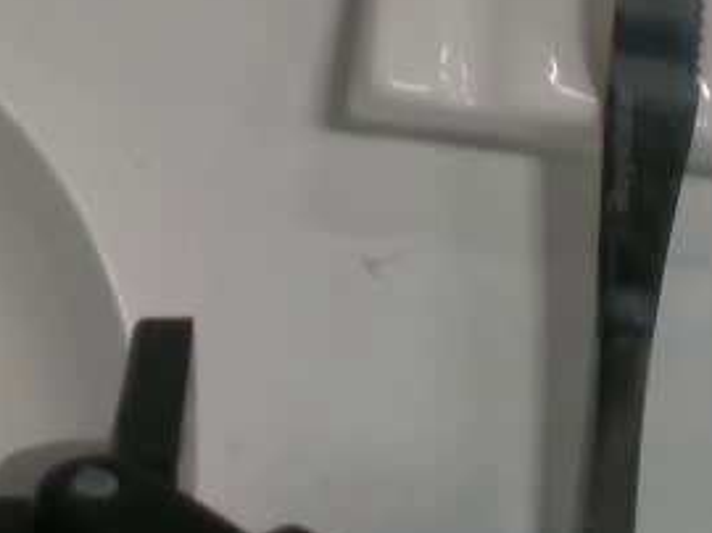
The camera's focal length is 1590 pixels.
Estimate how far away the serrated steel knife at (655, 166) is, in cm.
29.9
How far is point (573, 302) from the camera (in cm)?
30.2
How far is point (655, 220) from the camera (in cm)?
29.6
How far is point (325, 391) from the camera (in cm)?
29.7
